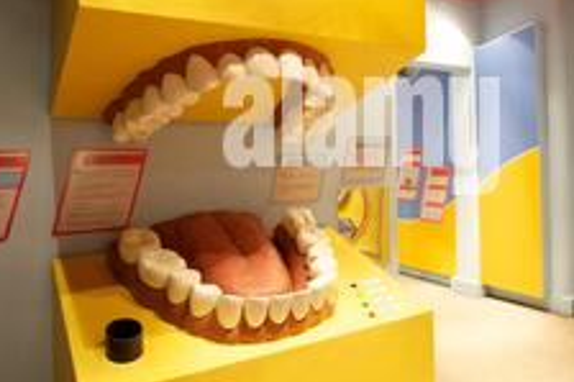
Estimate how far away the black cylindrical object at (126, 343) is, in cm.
150.3
